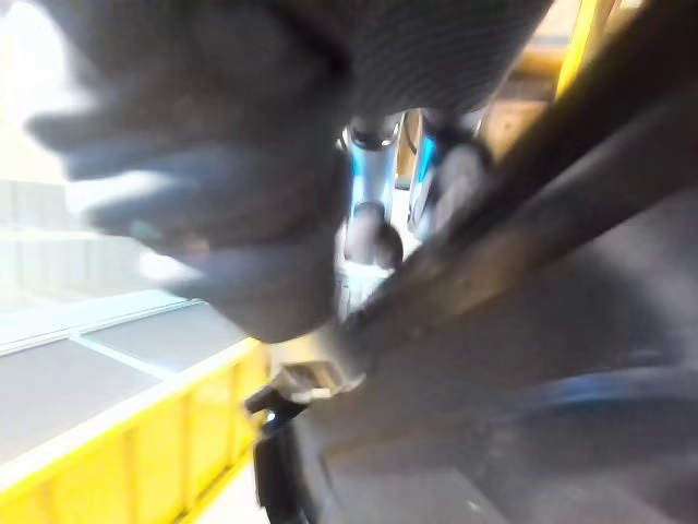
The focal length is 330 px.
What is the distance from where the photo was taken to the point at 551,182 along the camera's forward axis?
6.6cm

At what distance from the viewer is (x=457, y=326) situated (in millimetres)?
115

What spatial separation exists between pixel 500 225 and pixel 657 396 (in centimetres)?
6.7

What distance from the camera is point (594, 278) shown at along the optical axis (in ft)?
0.262

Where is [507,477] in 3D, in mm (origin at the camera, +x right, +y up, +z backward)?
(56, -68, -111)

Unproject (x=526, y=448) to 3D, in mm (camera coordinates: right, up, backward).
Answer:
(60, -57, -108)

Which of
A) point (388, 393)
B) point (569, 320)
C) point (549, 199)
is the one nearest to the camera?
point (549, 199)

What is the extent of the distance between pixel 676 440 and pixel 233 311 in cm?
11.6

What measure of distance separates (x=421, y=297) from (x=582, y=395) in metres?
0.055

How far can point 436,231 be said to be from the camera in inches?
3.69

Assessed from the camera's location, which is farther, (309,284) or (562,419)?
(562,419)

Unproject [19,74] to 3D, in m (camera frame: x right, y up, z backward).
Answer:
(-0.037, 0.023, -0.037)

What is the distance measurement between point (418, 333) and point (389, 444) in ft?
0.175

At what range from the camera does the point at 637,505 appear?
0.089 meters

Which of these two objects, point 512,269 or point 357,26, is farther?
point 512,269

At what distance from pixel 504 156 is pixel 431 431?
0.103m

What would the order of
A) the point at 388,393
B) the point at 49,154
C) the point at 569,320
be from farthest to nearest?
the point at 388,393
the point at 569,320
the point at 49,154

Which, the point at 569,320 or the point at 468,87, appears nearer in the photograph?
the point at 468,87

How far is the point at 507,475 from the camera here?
111mm

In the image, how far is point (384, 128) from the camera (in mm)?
135

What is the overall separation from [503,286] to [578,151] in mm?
38

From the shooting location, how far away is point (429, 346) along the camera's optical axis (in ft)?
0.399

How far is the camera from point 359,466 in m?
0.150
